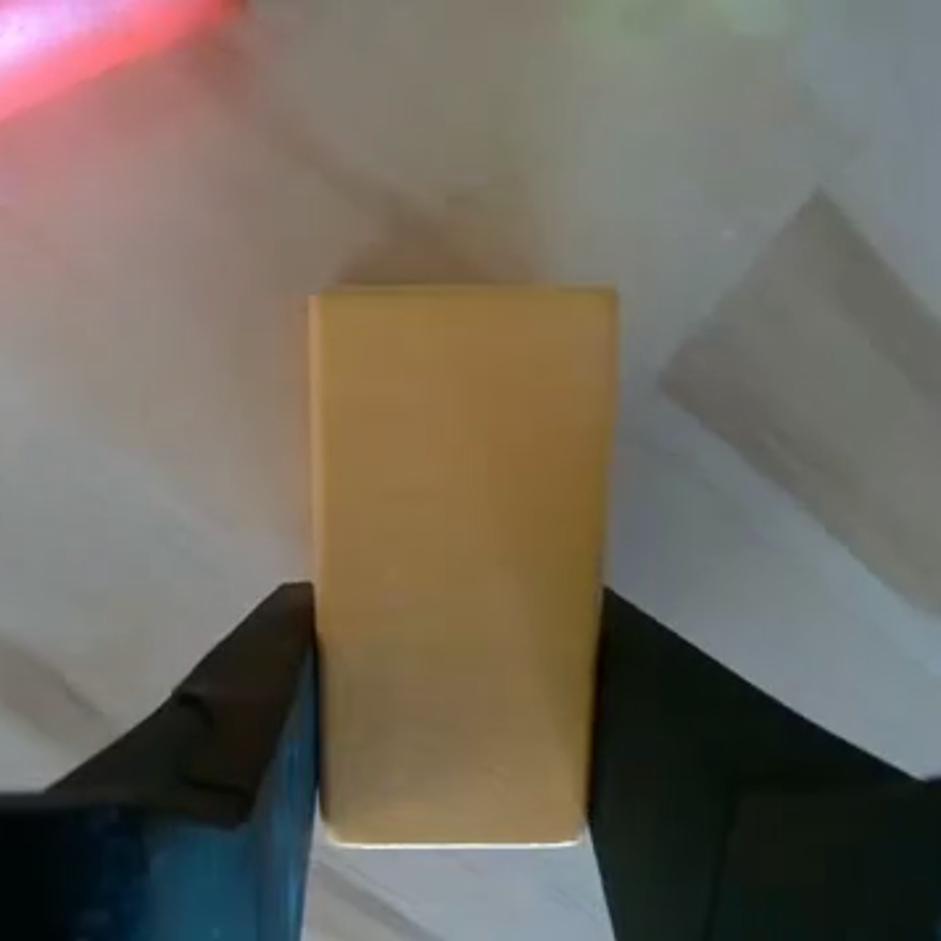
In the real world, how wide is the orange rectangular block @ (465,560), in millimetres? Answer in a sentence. The orange rectangular block @ (465,560) has a width of 28 mm.
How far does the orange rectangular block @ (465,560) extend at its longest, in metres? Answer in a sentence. End to end, the orange rectangular block @ (465,560) spans about 0.058 m.
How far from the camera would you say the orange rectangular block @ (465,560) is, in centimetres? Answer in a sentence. The distance between the lens and the orange rectangular block @ (465,560) is 8.4 cm.
